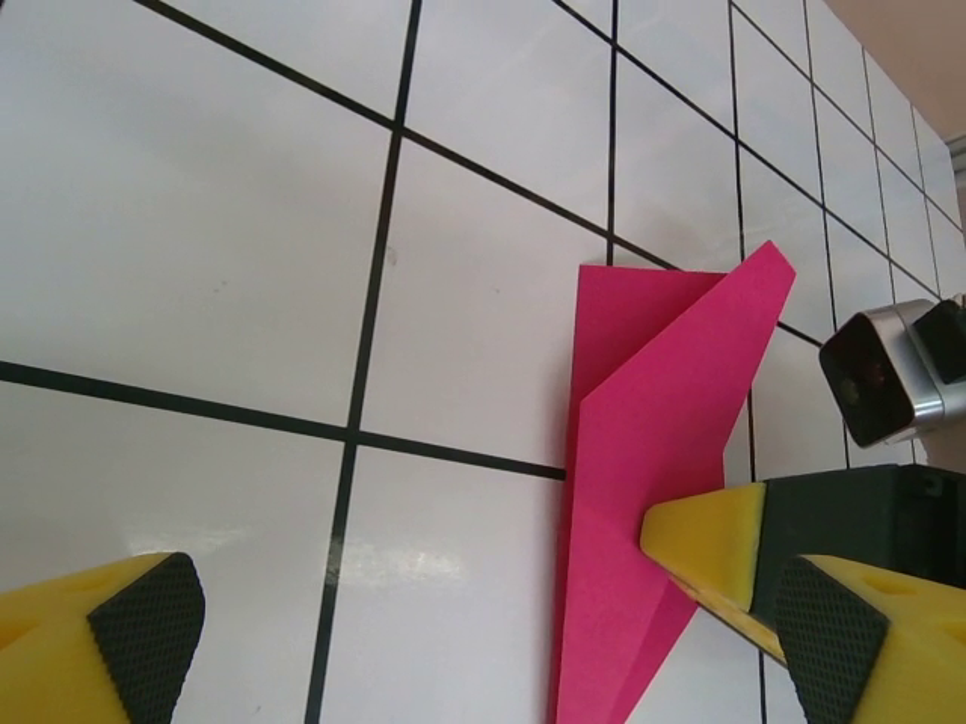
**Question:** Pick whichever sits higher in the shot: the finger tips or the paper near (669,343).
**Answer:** The paper near (669,343).

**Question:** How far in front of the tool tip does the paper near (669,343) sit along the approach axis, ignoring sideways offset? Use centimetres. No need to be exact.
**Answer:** Roughly 12 centimetres.

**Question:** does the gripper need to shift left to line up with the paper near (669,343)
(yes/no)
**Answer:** No.

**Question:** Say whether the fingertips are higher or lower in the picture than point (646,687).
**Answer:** Higher.

